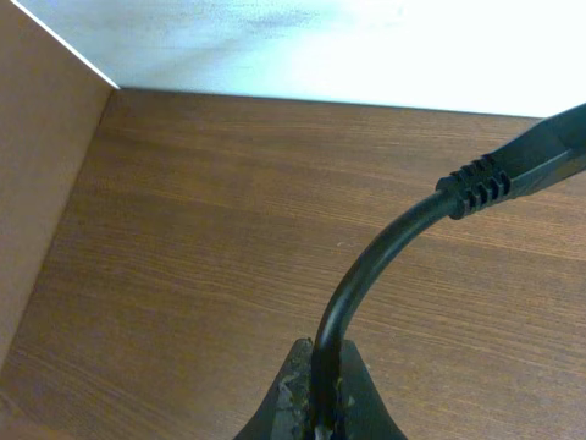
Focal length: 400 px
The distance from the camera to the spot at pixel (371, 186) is 43.6 cm.
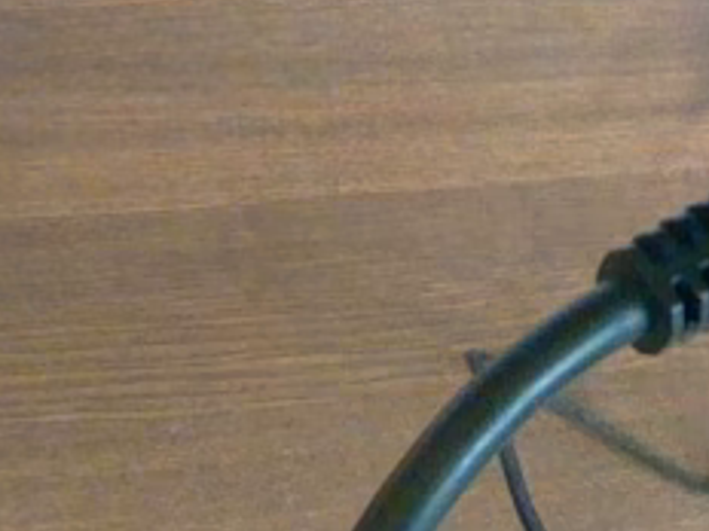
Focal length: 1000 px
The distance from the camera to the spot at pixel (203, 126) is 51.9 cm.
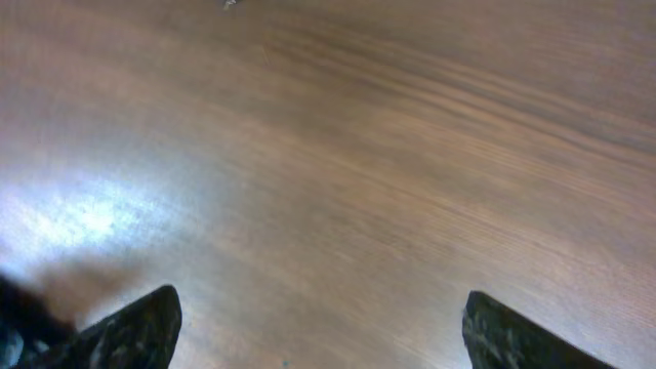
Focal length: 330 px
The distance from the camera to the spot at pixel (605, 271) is 21.4 cm.
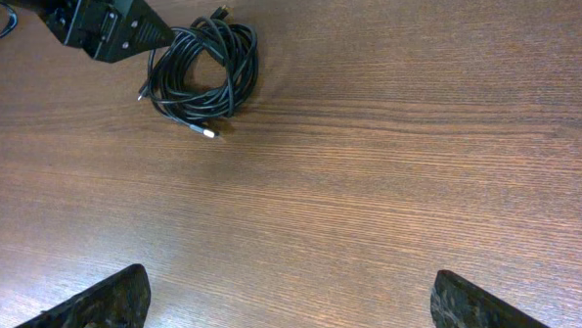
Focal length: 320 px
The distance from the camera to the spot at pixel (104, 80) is 44.4 cm.
